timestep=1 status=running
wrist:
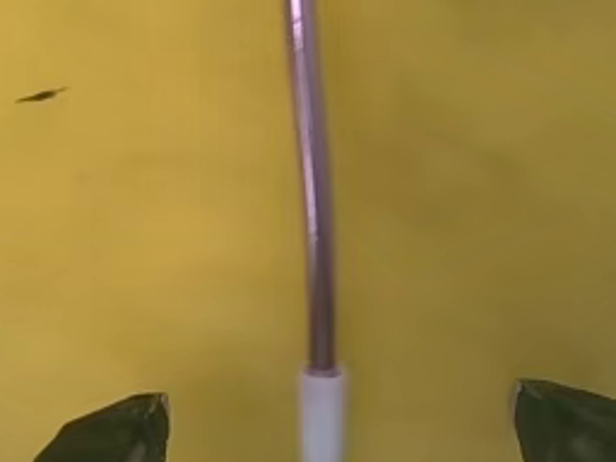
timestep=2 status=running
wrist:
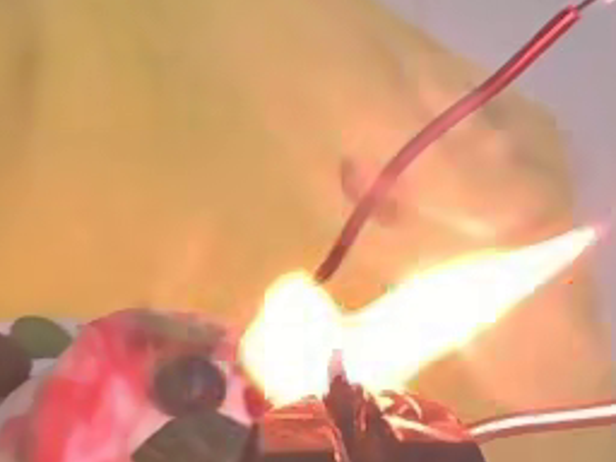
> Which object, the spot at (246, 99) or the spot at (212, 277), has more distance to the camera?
The spot at (246, 99).
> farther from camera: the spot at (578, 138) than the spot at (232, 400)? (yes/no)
Yes.
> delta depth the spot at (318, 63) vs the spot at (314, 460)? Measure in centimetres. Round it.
Around 39 centimeters.
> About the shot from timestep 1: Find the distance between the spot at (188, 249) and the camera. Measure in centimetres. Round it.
Around 10 centimeters.
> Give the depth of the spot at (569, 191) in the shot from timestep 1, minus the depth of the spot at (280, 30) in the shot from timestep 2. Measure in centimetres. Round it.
-36 centimeters.
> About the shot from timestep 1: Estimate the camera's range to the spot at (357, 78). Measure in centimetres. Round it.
Around 9 centimeters.
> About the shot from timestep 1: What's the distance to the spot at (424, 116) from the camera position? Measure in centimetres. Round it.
Around 10 centimeters.
